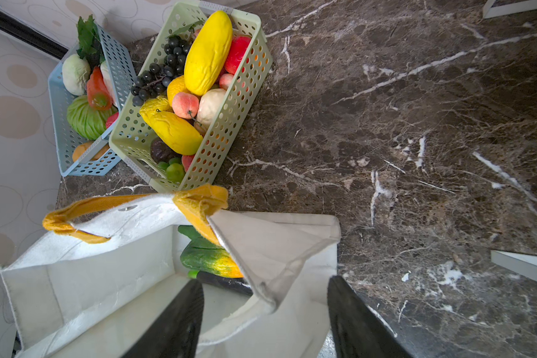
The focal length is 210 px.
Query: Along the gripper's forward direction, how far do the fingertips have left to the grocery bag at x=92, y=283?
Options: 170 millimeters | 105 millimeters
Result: 105 millimeters
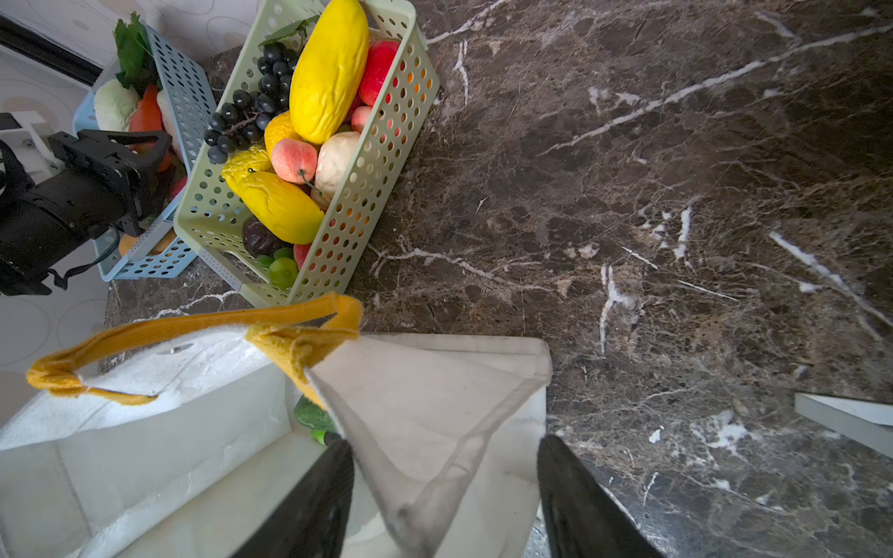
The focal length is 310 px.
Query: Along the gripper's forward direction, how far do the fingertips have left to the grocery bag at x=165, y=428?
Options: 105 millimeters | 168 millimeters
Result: 105 millimeters
